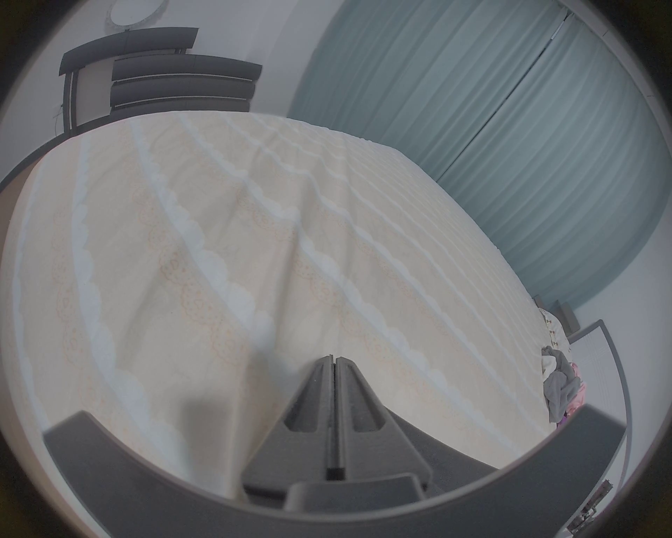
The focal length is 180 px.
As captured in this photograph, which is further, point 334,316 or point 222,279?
point 334,316

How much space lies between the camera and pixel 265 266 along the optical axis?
11.9cm

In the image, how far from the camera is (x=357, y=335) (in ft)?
0.407

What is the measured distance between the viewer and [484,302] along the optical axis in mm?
276

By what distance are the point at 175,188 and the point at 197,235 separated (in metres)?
0.064

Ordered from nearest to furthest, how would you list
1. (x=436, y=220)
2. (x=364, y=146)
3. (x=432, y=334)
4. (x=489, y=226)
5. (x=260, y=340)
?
(x=260, y=340)
(x=432, y=334)
(x=436, y=220)
(x=364, y=146)
(x=489, y=226)

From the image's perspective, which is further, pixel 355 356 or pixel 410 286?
pixel 410 286

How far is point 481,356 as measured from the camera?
7.13 inches

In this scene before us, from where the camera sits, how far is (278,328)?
10.1cm

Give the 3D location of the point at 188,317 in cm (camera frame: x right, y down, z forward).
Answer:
(-7.8, 2.6, 7.9)

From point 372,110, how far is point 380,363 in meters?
1.750

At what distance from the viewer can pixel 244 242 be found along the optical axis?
0.122 m

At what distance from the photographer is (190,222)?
0.109m

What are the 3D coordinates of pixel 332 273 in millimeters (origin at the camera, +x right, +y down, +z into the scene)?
(-2, 3, 145)

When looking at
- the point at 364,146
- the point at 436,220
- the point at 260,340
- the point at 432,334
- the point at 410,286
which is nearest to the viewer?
the point at 260,340

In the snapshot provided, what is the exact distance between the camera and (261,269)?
4.59 inches

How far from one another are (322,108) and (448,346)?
2.077 meters

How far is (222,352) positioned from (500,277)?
28.51 inches

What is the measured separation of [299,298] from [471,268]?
38.3 cm

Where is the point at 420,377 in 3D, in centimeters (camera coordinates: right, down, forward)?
(7.0, 8.8, 12.7)

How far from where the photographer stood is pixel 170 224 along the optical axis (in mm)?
100

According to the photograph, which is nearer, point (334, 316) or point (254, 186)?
point (334, 316)

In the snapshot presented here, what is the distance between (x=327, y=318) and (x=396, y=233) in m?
0.171
